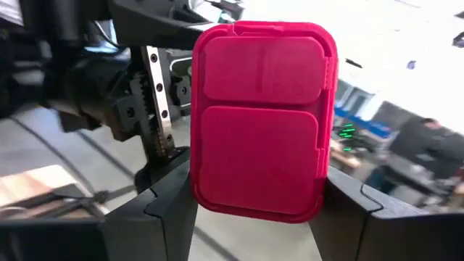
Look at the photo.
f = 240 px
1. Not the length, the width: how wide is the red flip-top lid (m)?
0.047 m
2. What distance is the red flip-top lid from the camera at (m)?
0.076 m
